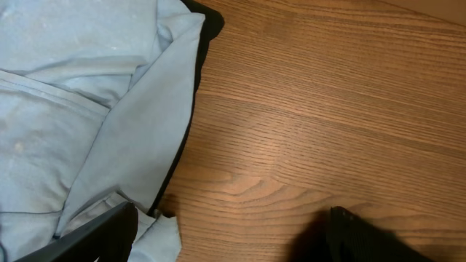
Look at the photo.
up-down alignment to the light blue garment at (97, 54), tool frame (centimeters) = 3.6 up
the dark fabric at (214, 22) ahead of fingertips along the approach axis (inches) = 9.0
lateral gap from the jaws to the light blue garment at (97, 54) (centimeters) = 14.2 to the left
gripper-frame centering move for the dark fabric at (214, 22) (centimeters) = 2.2 to the left, 6.6 up
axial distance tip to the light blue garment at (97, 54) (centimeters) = 18.5
